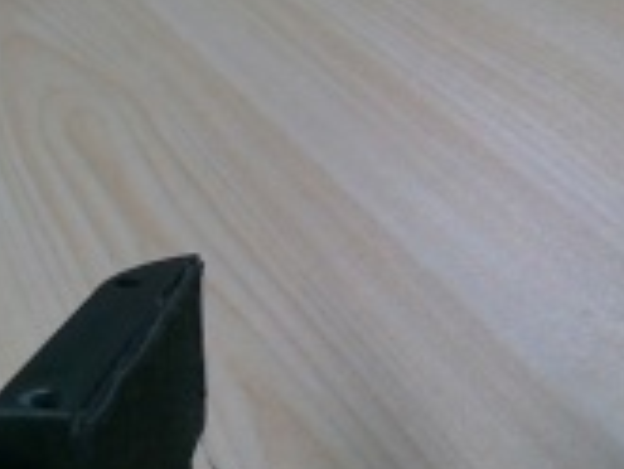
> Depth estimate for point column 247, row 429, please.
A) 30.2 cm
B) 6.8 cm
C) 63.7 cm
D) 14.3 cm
D
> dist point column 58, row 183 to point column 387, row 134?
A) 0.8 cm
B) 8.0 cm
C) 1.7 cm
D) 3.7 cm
B
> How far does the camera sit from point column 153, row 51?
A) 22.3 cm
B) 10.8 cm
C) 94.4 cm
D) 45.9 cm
A
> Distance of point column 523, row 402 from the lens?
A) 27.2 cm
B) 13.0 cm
B
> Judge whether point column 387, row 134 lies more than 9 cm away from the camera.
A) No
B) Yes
B
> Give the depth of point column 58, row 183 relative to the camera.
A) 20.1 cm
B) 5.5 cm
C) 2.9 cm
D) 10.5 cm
A
